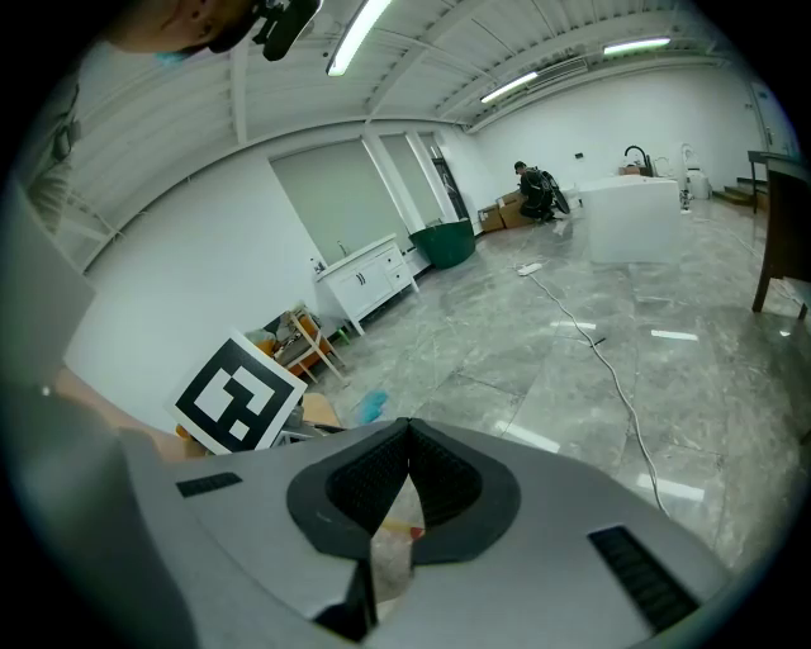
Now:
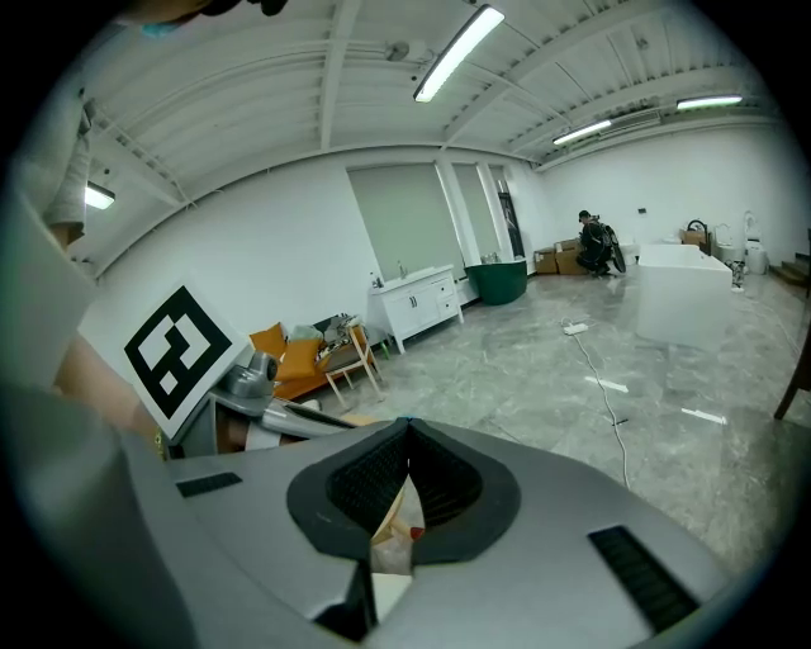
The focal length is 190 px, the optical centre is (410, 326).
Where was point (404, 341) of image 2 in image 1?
[361, 322]
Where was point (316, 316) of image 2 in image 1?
[263, 319]
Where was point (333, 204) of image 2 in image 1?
[260, 197]
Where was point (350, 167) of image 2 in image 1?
[272, 157]
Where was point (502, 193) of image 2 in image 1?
[436, 159]
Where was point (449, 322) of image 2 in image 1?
[404, 294]
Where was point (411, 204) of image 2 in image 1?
[342, 183]
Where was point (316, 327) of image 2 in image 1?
[266, 330]
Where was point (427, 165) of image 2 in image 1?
[353, 141]
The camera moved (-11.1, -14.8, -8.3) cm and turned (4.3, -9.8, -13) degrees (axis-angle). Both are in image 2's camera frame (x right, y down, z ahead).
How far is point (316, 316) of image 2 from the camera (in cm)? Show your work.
In image 1: (263, 319)
Lens distortion: too large to triangulate
Depth by eye ≈ 220.5 cm
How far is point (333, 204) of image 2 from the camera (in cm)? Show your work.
In image 1: (260, 197)
Lens distortion: too large to triangulate
Depth by eye ≈ 208.5 cm
